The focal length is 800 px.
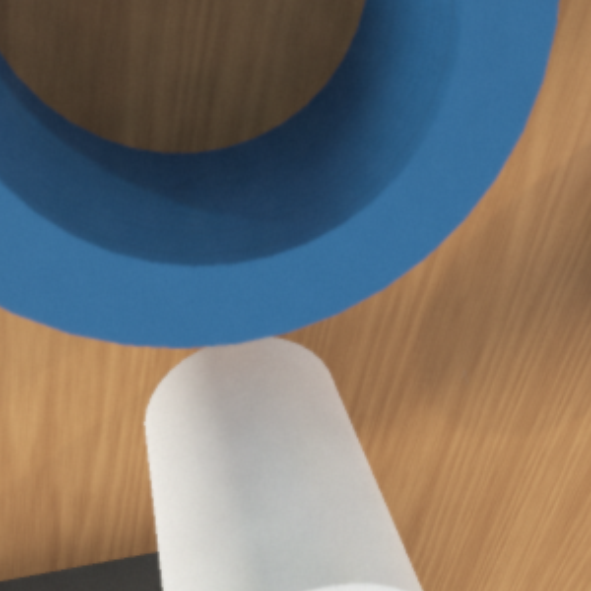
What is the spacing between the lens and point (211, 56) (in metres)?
0.164

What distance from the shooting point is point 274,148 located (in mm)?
168

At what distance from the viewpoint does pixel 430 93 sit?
132 millimetres

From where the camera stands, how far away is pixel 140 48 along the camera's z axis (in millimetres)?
160

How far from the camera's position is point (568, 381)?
243mm

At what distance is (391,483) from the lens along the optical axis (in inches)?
9.78

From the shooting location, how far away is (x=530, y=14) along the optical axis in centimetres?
12.3
